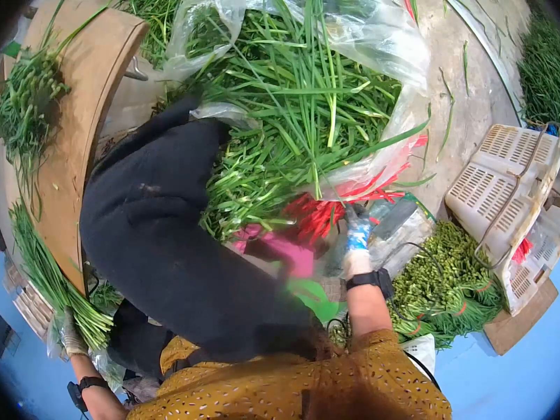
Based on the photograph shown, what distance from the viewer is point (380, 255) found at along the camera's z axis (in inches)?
27.18

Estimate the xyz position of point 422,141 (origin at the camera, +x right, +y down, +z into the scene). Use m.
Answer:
(0.417, -0.204, 0.508)

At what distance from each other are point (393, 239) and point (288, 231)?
0.369 meters

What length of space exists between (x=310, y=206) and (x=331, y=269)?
259mm

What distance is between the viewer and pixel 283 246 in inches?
24.24

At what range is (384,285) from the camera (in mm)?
395

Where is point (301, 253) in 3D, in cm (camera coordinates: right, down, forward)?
(6.5, 13.2, 63.6)

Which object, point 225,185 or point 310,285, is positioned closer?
point 225,185

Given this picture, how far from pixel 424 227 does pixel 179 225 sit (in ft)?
2.399

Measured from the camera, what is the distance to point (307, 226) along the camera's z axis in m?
0.639

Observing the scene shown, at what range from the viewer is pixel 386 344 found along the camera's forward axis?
0.214m

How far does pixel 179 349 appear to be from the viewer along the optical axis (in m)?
0.257

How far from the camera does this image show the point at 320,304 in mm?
440

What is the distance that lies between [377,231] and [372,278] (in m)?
0.300

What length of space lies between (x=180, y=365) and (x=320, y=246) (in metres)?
0.525

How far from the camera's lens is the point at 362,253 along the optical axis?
42.6 centimetres

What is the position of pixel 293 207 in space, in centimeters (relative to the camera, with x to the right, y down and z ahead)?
(3.9, -0.7, 61.8)

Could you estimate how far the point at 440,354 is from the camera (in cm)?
65.4

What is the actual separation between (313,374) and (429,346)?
73.5 cm
